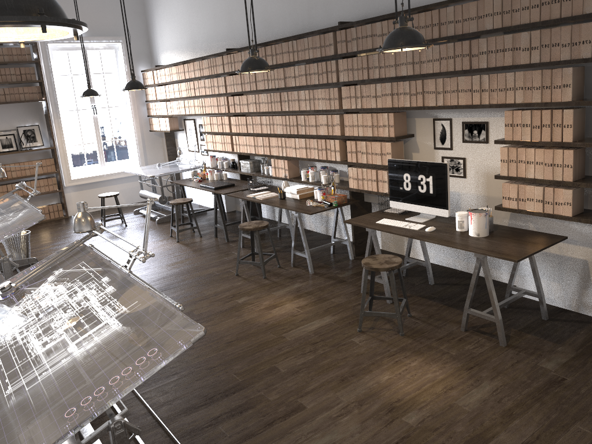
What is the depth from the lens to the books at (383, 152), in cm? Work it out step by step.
Opposite edges: (382, 141), (382, 164)
Physical size across the view ≈ 22.4 cm
Size in the image = 164 - 141 = 23 px
Focal length ≈ 510 px
Distance from the camera = focal length × physical size / size in the image = 510 × 22.4 / 23 = 496.7 cm
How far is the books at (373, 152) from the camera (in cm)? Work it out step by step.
Opposite edges: (373, 141), (374, 164)
Physical size across the view ≈ 22.7 cm
Size in the image = √((374 - 373)² + (164 - 141)²) = 23 px
Distance from the camera = focal length × physical size / size in the image = 510 × 22.7 / 23 = 503.3 cm
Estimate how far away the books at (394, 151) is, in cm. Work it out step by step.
Opposite edges: (400, 140), (400, 159)
Physical size across the view ≈ 17.7 cm
Size in the image = 159 - 140 = 19 px
Distance from the camera = focal length × physical size / size in the image = 510 × 17.7 / 19 = 475.1 cm
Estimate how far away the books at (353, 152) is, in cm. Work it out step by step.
Opposite edges: (353, 140), (353, 162)
Physical size across the view ≈ 22.8 cm
Size in the image = 162 - 140 = 22 px
Distance from the camera = focal length × physical size / size in the image = 510 × 22.8 / 22 = 528.5 cm
